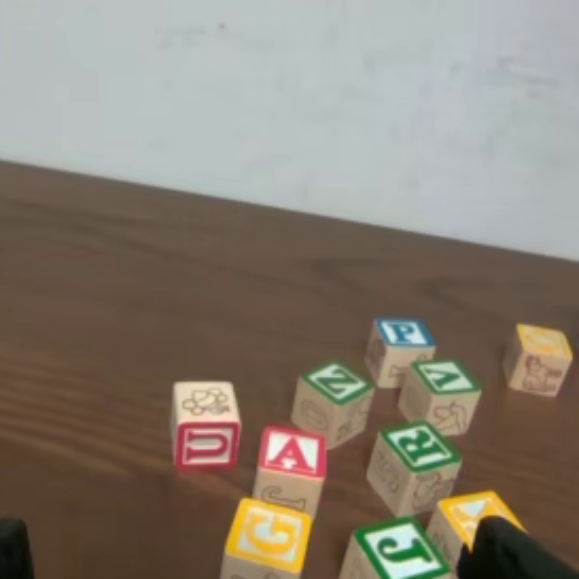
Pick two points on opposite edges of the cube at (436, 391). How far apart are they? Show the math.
Actual span ≈ 4.0 cm
Endpoints: (405, 377), (474, 409)
Span in the image = √((474 − 405)² + (409 − 377)²) = 76 px
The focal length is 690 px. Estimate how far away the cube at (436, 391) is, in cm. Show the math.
Depth = focal length × actual span ÷ span in the image = 690 × 4.0 ÷ 76 = 36.3 cm
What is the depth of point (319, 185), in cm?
60.6
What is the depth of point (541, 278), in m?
0.56
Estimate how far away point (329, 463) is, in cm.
34.9
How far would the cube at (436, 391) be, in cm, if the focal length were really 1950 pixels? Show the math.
Depth = focal length × actual span ÷ span in the image = 1950 × 4.0 ÷ 76 = 102.6 cm
